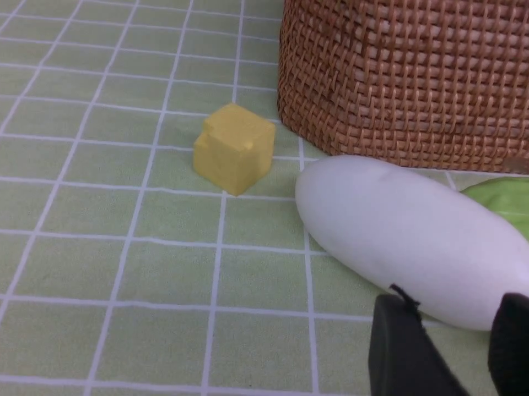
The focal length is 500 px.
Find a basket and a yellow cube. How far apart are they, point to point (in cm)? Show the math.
Basket: pixel (441, 84), depth ≈ 27.5 cm
Yellow cube: pixel (232, 146), depth ≈ 26.5 cm
Gap in the image plane ≈ 12.0 cm
Depth gap = 27.5 - 26.5 = 1.0 cm
Distance = √(gap in the image plane² + depth gap²) = √(12.0² + 1.0²) = 12.0 cm
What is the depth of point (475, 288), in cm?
20.3
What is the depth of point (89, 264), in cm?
24.6
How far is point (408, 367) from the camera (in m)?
0.08
